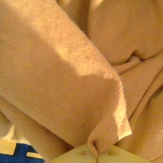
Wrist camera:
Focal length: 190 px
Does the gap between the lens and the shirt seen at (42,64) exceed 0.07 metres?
yes
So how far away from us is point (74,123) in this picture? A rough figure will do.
0.09 metres
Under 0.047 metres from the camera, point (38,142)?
no
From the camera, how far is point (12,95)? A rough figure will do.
0.09 metres
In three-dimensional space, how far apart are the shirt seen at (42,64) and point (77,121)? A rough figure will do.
0.03 metres
